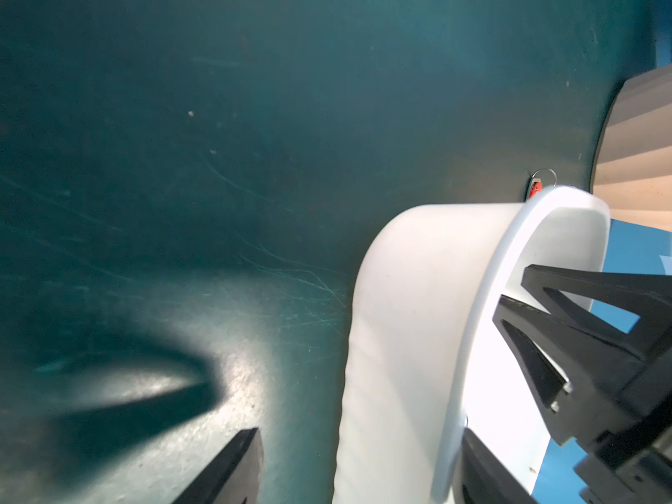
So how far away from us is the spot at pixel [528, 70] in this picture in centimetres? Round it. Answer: approximately 18 cm
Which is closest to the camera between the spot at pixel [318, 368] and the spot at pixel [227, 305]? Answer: the spot at pixel [227, 305]
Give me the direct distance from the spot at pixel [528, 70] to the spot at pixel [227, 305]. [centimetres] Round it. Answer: approximately 22 cm
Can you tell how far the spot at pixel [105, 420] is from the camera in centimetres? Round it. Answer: approximately 8 cm
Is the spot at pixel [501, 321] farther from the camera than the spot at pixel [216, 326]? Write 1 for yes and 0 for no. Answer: 1
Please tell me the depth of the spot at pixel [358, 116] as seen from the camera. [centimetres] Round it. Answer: approximately 11 cm
